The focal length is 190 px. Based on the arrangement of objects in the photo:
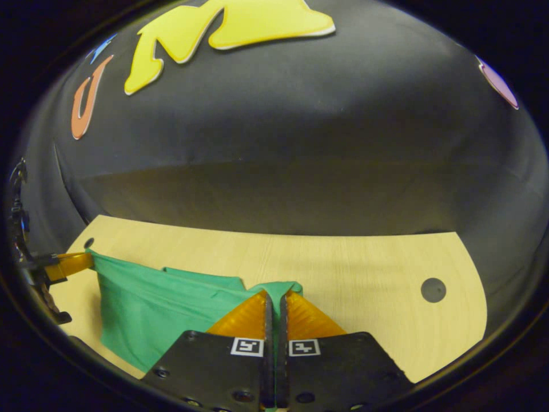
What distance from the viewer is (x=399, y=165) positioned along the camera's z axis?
18.5 cm

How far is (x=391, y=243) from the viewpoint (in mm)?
291

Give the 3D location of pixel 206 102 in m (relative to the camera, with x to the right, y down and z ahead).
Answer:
(-0.082, -0.140, 0.174)

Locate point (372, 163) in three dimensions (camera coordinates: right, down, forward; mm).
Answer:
(118, -59, 194)

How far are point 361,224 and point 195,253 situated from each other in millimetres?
310

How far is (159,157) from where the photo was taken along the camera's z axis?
0.24 metres

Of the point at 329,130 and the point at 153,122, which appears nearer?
the point at 329,130

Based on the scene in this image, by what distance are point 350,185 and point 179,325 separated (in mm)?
324

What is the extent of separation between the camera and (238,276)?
272mm

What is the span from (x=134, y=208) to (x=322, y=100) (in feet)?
1.53

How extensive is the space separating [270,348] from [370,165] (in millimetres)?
224

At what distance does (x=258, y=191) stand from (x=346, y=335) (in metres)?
0.23

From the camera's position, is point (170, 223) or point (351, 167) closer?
point (351, 167)

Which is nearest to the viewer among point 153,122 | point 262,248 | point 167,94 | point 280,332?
point 280,332

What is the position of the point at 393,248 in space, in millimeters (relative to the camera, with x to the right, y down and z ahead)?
(220, 89, 280)

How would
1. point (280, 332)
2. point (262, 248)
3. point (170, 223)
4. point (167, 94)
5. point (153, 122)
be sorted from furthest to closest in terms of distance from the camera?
point (170, 223) > point (262, 248) > point (153, 122) > point (167, 94) > point (280, 332)

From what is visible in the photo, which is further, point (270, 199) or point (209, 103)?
point (270, 199)

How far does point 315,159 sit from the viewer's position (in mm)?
206

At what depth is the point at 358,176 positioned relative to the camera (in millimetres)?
213

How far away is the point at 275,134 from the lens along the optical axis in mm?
191

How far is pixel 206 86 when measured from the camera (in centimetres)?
16.1

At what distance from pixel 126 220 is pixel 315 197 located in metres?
0.53

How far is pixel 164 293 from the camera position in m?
0.22
